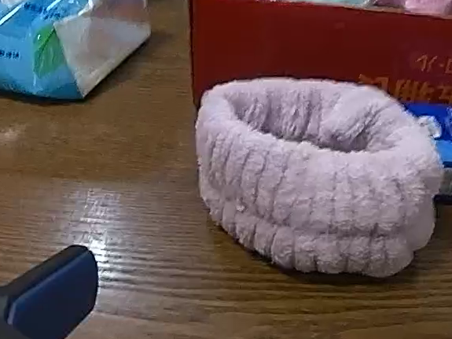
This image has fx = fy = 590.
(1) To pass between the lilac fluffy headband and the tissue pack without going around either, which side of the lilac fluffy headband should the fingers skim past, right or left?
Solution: left
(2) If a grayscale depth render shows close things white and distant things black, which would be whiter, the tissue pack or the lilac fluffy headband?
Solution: the lilac fluffy headband
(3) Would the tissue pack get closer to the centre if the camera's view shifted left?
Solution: yes
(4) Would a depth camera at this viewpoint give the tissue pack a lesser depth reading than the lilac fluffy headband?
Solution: no
